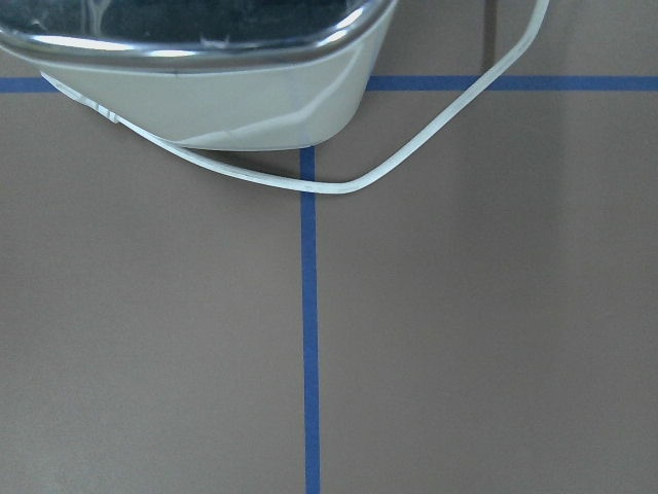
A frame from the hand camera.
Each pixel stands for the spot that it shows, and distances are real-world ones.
How long would a straight line from point x=494, y=423 to point x=531, y=465 be?
4.1cm.
How long would a straight line from point x=171, y=450 to point x=287, y=204 be?
18.6cm.
How long would a straight line from point x=558, y=133 to point x=29, y=471 be?
43.0cm.
Depth to point x=531, y=465, please.
33.4cm.
Is point x=340, y=81 farther from the camera than point x=171, y=450, or is it the other way around?
Point x=171, y=450.
Point x=558, y=133 is how far from the camera?
32.6cm.
Camera distance of point x=287, y=204?
32.2cm.
Depth reading at point x=494, y=423?
33.2cm.
